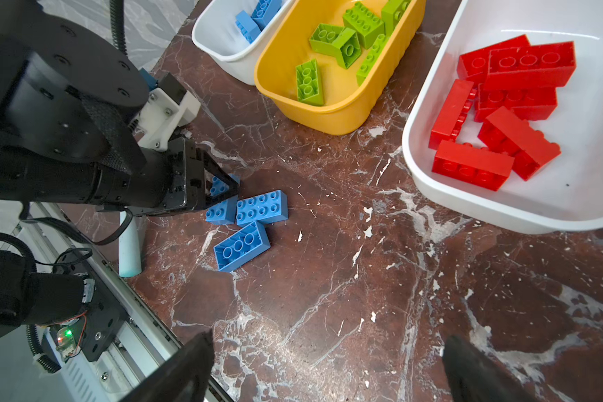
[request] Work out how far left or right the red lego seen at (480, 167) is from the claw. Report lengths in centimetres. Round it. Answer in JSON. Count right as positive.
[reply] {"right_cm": 15}
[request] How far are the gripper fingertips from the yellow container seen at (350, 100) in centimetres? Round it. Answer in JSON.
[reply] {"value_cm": 22}
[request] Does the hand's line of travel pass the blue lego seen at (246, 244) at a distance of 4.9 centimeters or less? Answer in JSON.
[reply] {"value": false}
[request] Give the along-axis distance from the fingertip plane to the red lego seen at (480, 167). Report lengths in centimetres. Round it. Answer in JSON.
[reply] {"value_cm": 15}
